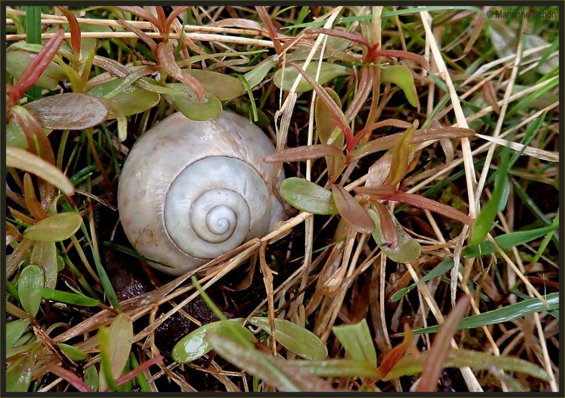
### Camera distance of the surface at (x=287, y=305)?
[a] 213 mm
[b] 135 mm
b

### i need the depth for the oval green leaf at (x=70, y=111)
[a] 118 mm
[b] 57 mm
a

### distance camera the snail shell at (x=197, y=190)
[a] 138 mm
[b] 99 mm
a

